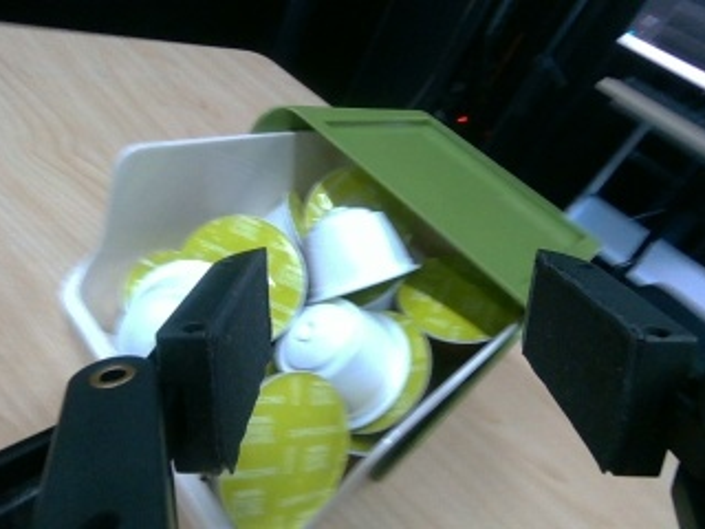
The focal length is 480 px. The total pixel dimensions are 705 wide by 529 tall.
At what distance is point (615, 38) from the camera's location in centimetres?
165.3

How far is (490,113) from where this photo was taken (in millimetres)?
1959

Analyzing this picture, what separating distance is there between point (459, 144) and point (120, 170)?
0.642 feet

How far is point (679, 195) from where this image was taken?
899mm

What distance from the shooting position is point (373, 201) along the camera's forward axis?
0.233 m

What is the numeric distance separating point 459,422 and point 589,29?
185.9 cm

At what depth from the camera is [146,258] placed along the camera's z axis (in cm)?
20.8

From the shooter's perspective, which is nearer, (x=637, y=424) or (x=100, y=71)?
(x=637, y=424)

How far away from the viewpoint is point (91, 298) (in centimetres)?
18.9

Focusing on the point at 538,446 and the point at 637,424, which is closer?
the point at 637,424

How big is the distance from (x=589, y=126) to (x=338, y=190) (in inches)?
72.60

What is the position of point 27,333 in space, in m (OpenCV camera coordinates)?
(-0.152, 0.033, 0.222)

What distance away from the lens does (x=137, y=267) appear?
20.4cm

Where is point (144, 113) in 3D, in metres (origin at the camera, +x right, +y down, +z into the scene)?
(-0.183, -0.133, 0.418)

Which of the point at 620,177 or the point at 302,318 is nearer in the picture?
the point at 302,318

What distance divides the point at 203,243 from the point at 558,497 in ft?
0.831

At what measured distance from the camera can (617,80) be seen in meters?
1.659
